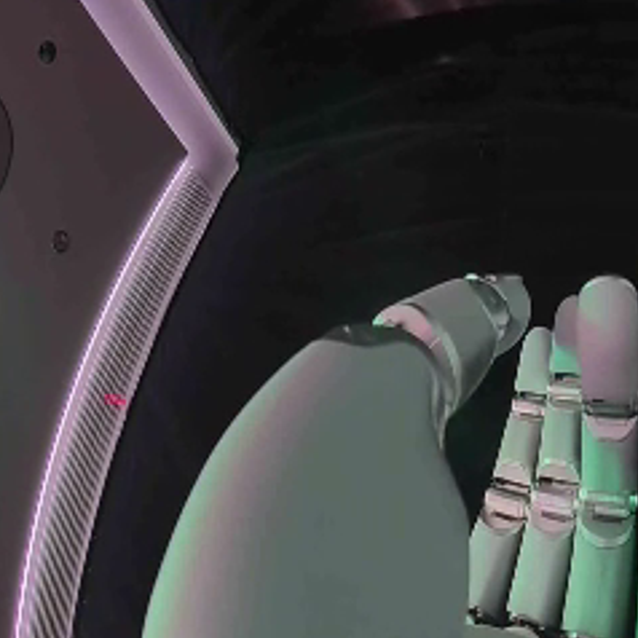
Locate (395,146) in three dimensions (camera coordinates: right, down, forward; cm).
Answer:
(23.1, -46.8, 117.7)

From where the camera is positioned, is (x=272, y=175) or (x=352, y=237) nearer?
(x=352, y=237)

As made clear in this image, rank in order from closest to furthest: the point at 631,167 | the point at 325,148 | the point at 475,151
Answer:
the point at 631,167, the point at 475,151, the point at 325,148

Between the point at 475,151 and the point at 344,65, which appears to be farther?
the point at 344,65

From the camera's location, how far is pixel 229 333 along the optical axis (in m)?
1.230

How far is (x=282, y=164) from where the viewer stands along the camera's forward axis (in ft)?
5.050

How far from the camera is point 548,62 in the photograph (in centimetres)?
97.5

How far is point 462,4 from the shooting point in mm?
1125

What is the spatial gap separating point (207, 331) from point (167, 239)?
0.546 meters

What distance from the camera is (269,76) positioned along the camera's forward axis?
1678 mm

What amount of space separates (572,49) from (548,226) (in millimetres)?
694

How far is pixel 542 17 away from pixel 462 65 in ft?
1.077

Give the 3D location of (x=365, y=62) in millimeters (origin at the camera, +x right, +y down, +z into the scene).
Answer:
(144, -864, 1434)

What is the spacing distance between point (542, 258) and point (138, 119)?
1.907 meters

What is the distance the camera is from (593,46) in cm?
89.8

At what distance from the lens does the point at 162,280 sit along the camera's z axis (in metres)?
1.583

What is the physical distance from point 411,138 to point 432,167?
169mm

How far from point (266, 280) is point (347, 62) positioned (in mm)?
833

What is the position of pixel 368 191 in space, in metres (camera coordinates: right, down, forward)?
(0.144, -0.323, 1.142)

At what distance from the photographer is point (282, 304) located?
1134 millimetres

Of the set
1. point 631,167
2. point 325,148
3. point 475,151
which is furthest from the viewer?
point 325,148

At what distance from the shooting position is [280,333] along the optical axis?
1.083m
